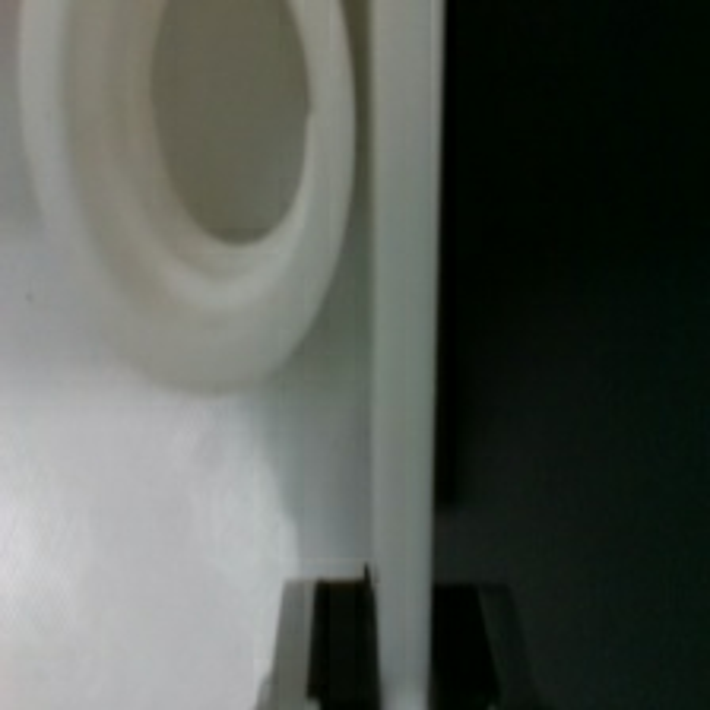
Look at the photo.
Relative to the camera, point (559, 220) sits at a depth of 4.0 in.
The Euclidean distance from point (660, 223) to point (559, 220) measures 0.8 in.
Point (572, 423) appears at a camera distance of 4.3 in.
The range from the camera to point (530, 546) is 4.6 in.
The real-world distance between point (667, 290) and point (613, 267) is approximately 0.5 in.
